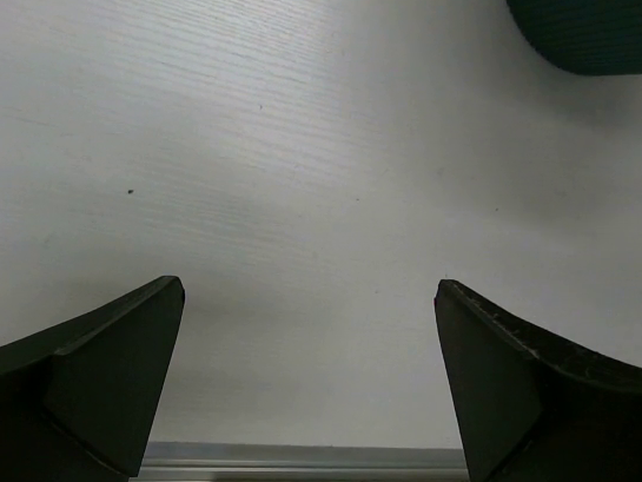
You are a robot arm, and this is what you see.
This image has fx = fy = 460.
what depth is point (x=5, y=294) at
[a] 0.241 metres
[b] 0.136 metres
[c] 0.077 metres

a

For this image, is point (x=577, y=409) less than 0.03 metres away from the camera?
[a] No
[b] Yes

a

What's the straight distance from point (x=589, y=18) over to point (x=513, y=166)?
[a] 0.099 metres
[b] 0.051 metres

a

